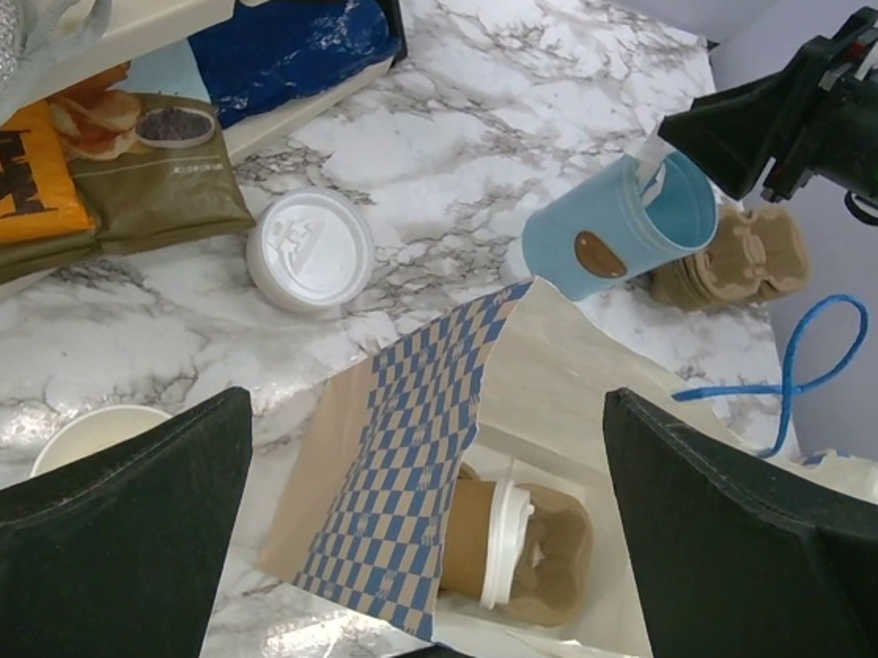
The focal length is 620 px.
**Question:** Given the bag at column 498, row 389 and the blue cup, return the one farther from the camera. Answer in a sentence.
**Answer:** The blue cup is deeper.

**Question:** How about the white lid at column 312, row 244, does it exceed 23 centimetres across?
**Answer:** no

